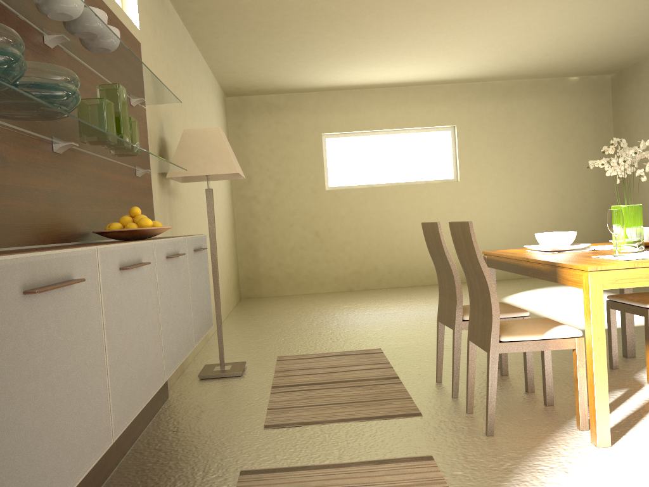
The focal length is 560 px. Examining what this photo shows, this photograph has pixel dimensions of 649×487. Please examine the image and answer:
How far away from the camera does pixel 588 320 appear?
8.02 feet

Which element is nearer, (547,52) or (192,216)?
(192,216)

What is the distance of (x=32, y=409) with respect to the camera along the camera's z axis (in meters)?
1.16

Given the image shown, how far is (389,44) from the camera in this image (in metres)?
6.28

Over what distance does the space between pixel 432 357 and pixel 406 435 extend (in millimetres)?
1513

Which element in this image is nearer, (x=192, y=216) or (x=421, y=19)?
(x=192, y=216)

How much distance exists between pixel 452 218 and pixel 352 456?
251 inches

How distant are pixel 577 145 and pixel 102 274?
837 cm

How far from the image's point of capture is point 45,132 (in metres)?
1.91

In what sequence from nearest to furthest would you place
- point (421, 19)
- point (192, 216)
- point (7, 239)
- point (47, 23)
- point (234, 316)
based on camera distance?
point (7, 239)
point (47, 23)
point (192, 216)
point (421, 19)
point (234, 316)

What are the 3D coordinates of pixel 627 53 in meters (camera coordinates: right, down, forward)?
(3.98, -2.49, 7.37)

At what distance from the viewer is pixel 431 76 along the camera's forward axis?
7.87 metres

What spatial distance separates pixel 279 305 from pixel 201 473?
16.3ft

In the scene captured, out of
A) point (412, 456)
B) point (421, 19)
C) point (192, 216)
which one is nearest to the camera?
point (412, 456)

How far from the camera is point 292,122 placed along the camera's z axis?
8326 mm

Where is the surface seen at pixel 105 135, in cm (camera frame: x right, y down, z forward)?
(-79, -39, 204)

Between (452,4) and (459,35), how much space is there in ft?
3.25

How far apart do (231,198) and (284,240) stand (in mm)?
1003

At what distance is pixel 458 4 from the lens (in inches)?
206

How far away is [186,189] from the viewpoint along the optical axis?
15.9 ft

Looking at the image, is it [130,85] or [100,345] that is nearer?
[100,345]

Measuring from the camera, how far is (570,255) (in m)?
3.01

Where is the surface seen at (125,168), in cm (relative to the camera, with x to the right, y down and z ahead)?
(-107, -41, 304)
